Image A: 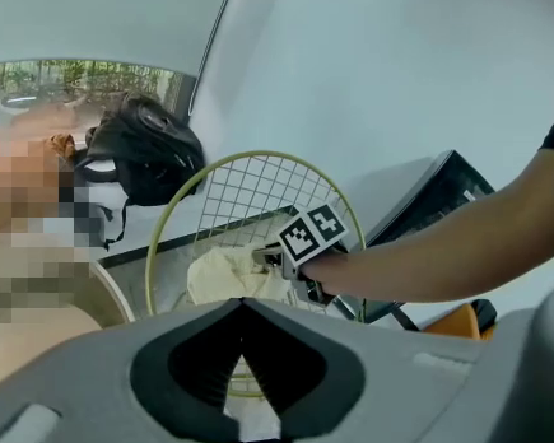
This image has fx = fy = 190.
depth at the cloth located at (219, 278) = 0.392m
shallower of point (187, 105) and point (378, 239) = point (187, 105)
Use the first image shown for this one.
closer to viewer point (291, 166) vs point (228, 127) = point (228, 127)
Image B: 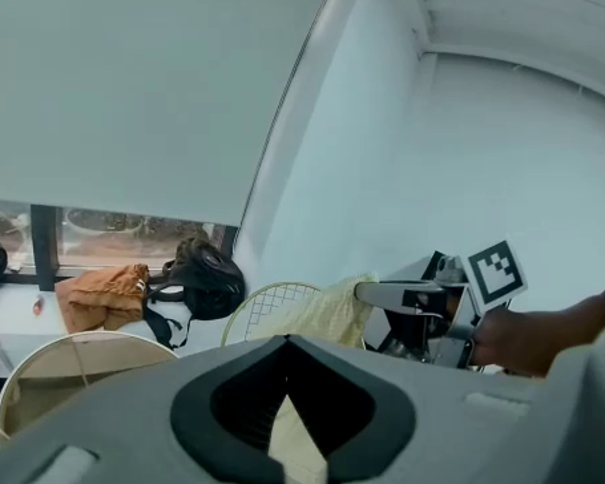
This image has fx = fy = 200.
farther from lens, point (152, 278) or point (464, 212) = point (464, 212)
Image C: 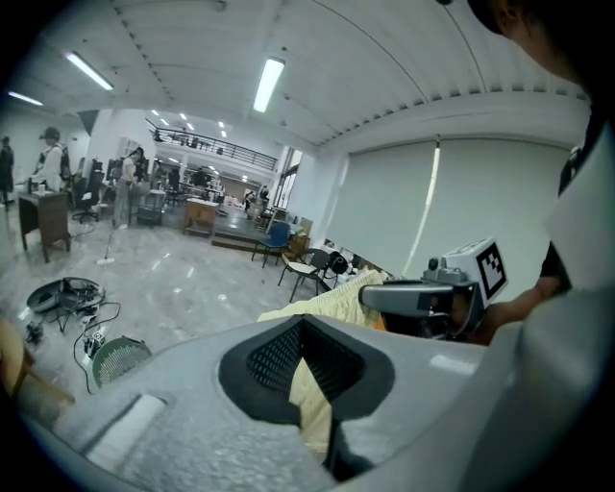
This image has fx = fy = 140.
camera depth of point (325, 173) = 2.984m
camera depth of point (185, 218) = 2.460m
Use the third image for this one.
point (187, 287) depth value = 1.309m
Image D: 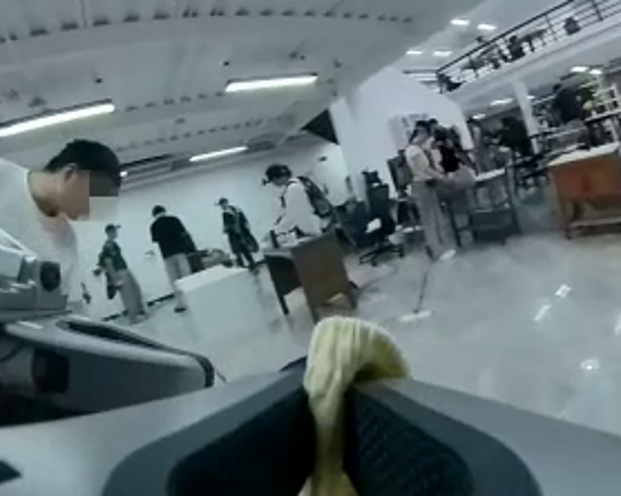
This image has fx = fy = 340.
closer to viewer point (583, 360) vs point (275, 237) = point (583, 360)
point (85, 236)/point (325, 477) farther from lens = point (85, 236)
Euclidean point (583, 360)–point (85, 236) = 5.618m
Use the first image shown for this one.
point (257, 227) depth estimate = 1.321m
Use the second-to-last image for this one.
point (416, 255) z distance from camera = 1.370m
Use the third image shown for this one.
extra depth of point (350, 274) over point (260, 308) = 0.659m
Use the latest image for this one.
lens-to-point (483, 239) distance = 3.556m
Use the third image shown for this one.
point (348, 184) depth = 2.560m
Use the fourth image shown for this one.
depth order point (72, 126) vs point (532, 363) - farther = point (72, 126)
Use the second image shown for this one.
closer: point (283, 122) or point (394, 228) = point (283, 122)
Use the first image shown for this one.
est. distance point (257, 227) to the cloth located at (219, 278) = 0.933m
